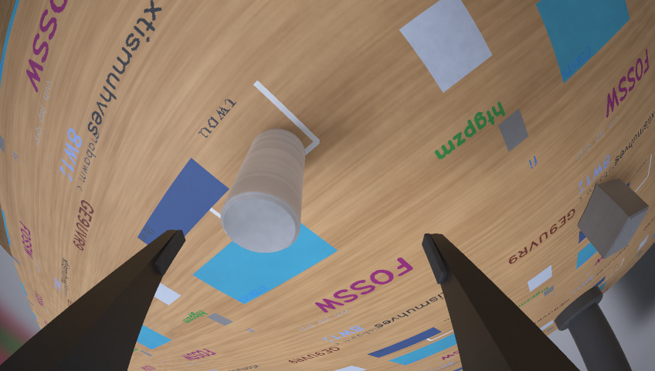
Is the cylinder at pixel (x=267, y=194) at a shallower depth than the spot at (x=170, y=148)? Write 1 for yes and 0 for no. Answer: 1
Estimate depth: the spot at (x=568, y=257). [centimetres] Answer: 16.1 cm
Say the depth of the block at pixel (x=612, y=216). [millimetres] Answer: 100 mm
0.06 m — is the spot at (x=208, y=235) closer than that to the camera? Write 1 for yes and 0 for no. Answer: 0
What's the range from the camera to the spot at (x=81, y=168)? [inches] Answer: 3.8 in
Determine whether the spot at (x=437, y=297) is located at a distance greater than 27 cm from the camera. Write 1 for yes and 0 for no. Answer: 0
